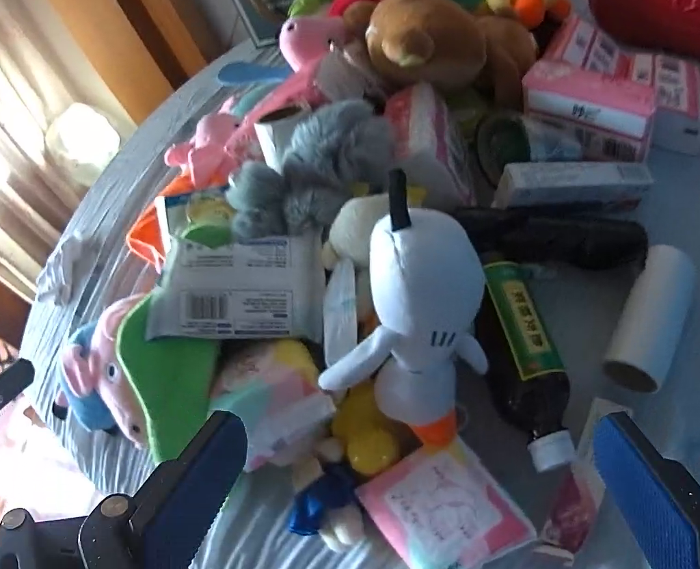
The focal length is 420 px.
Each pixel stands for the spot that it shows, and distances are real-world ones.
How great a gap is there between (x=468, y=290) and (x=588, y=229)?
12.5 cm

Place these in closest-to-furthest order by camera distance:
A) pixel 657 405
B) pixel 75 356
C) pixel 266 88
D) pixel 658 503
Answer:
pixel 658 503 → pixel 657 405 → pixel 75 356 → pixel 266 88

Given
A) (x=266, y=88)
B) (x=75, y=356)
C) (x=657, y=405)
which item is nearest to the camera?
(x=657, y=405)

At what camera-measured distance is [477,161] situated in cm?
35.0

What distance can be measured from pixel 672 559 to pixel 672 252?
0.245 metres

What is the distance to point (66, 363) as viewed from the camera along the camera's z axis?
29.4 cm

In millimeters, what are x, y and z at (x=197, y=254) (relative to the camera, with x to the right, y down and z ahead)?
(-98, -19, 259)

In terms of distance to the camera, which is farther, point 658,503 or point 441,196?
point 441,196

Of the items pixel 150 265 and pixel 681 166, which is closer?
pixel 681 166

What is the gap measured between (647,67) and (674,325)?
0.292 m

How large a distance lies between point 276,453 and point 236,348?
7.6 centimetres

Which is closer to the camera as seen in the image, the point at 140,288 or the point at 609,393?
the point at 609,393

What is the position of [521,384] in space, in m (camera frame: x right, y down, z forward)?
(0.098, 0.058, 0.225)

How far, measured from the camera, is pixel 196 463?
3.39 inches

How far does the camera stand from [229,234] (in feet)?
0.923

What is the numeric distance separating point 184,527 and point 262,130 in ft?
0.918

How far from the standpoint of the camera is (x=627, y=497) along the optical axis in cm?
7.4

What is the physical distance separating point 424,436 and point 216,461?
0.510 feet

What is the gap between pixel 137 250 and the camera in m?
0.384

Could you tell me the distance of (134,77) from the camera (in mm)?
929

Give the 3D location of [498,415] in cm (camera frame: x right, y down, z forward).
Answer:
(9.5, 8.6, 25.4)

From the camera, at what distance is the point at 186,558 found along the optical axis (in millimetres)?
73

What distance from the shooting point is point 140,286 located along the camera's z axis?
46.5 centimetres
